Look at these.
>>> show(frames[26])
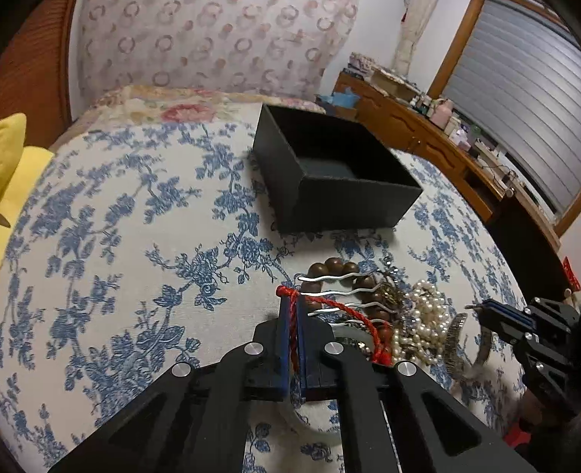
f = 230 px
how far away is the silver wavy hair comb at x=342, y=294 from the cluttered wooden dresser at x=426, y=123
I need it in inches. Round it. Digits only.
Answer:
63
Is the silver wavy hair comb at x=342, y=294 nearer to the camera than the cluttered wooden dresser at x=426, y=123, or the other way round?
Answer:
silver wavy hair comb
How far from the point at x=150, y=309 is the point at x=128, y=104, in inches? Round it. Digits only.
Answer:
46
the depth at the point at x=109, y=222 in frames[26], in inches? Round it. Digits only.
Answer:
6
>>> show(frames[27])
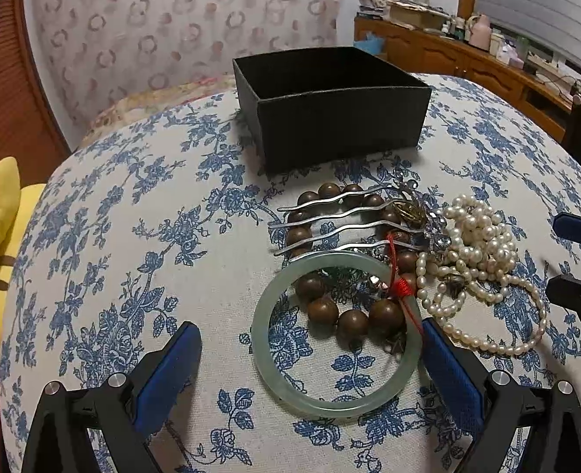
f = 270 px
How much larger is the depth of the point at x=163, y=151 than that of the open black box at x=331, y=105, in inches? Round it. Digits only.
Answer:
3
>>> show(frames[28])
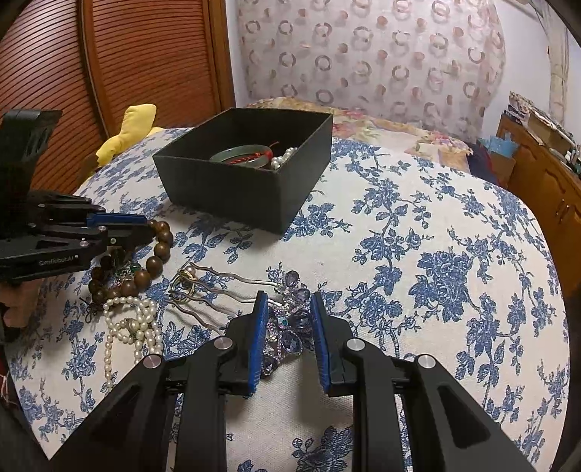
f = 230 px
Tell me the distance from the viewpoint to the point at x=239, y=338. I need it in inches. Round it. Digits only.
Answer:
3
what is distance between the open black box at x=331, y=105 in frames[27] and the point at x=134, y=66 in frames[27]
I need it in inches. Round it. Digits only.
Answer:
81
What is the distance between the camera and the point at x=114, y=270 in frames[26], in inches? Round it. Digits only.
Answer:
5
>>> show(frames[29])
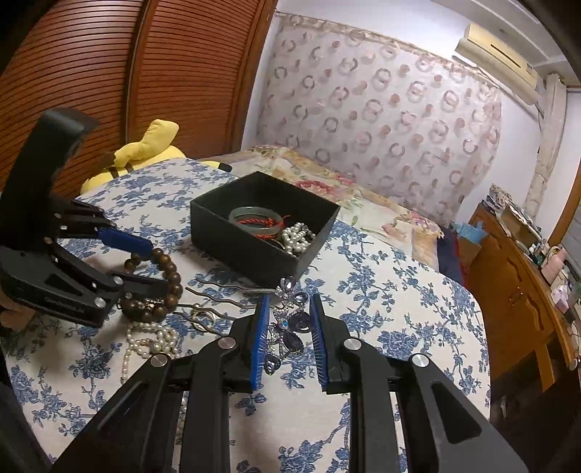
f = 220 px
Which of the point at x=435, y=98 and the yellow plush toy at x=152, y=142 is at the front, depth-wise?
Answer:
yellow plush toy at x=152, y=142
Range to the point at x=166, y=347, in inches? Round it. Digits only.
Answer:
6
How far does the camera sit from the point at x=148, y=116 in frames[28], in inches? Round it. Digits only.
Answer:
22
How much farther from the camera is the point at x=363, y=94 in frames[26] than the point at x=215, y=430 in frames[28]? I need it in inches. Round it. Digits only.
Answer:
63
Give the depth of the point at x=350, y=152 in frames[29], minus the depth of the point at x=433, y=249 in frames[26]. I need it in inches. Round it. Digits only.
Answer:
66
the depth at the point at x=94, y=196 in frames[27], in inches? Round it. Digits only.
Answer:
8
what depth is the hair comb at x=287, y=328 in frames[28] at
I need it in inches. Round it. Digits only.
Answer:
5
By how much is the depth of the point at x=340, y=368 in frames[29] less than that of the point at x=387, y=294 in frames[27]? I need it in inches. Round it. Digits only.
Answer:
2
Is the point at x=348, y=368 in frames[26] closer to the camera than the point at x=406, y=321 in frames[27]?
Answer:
Yes.
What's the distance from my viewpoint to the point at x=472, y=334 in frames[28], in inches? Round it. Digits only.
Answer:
4
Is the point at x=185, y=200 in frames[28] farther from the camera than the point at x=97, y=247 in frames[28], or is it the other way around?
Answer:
point at x=185, y=200 in frames[28]
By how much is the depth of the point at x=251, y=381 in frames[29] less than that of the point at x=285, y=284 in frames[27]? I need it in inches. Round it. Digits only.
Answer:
2
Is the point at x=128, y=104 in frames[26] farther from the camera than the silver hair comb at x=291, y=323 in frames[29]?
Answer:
Yes.
